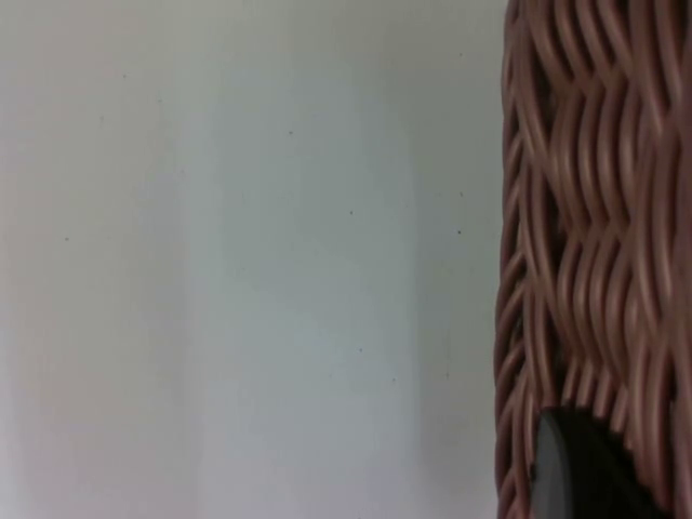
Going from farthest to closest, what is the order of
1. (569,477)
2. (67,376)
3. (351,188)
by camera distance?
(351,188)
(67,376)
(569,477)

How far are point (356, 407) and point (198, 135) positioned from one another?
0.420 ft

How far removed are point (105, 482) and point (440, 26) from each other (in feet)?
0.747

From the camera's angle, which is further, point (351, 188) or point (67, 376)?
point (351, 188)

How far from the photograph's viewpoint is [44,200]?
0.223 metres

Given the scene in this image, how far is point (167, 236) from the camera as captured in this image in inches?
9.52

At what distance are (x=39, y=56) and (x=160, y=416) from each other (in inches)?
5.14

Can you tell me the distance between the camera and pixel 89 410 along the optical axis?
0.234 meters

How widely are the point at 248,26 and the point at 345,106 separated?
0.049m

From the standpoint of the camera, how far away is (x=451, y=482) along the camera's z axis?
309 millimetres

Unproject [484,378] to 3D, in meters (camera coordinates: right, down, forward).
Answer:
(0.063, 0.050, 0.312)

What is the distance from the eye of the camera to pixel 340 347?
0.907ft

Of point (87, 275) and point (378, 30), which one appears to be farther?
point (378, 30)

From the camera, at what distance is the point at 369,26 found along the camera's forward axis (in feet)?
0.894

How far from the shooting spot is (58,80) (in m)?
0.222

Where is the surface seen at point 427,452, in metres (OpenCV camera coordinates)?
(0.035, 0.082, 0.302)

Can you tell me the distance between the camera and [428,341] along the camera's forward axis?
0.298 metres
